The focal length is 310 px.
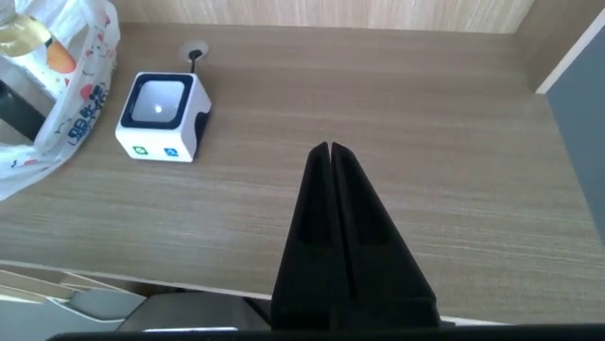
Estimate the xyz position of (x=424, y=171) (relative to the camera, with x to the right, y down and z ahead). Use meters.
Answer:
(0.149, 0.003, 0.372)

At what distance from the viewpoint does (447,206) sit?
35.1cm

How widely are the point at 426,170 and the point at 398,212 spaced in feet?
0.231

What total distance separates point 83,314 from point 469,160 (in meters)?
1.116

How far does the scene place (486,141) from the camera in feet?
1.304

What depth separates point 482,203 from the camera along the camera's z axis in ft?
1.168

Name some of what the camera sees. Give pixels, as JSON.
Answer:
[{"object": "bag", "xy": [70, 90]}, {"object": "scanner", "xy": [163, 116]}]

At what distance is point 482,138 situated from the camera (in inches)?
15.73

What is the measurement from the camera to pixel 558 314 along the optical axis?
301 millimetres

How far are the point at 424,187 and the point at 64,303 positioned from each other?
1.120 meters

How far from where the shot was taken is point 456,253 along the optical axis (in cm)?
32.6

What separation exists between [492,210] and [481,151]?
81mm

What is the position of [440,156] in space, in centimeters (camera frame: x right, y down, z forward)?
(17.2, -1.6, 38.3)

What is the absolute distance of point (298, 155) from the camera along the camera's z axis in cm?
38.2

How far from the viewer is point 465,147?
0.392 meters
